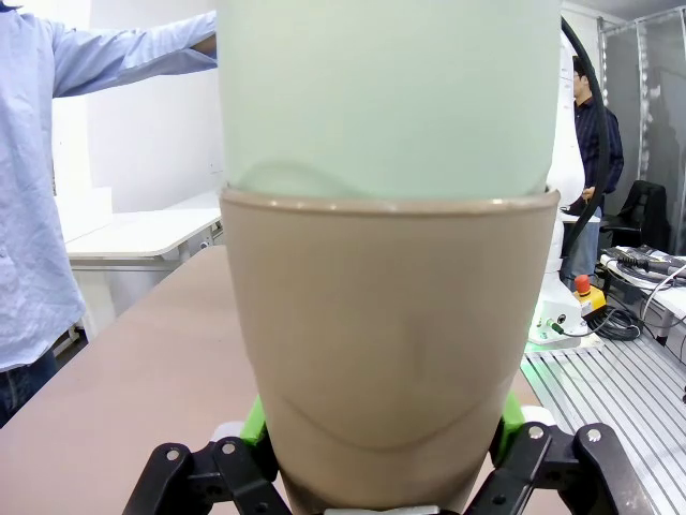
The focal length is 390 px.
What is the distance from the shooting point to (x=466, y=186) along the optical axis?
0.061 metres

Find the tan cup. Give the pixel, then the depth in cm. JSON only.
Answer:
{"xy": [386, 354], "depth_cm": 6.9}

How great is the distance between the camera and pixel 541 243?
6.9cm

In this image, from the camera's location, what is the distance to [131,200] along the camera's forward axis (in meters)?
1.970

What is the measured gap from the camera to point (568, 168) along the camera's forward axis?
605mm

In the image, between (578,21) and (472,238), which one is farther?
(578,21)

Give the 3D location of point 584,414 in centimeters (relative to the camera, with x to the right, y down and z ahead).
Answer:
(39.9, 24.9, 52.5)

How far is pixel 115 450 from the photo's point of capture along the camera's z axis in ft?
0.991

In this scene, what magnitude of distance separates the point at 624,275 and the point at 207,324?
3.282 feet

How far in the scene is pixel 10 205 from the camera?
0.398 m

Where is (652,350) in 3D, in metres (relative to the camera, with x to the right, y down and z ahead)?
(0.702, 0.196, 0.672)

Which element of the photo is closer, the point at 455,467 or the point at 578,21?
the point at 455,467

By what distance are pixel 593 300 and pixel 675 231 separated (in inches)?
99.01

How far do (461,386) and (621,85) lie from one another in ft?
13.420

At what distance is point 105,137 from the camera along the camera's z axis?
1.676 metres

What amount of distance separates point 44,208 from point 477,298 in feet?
2.042

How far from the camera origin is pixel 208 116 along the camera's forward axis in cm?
299.5

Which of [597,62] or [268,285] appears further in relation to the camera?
[597,62]
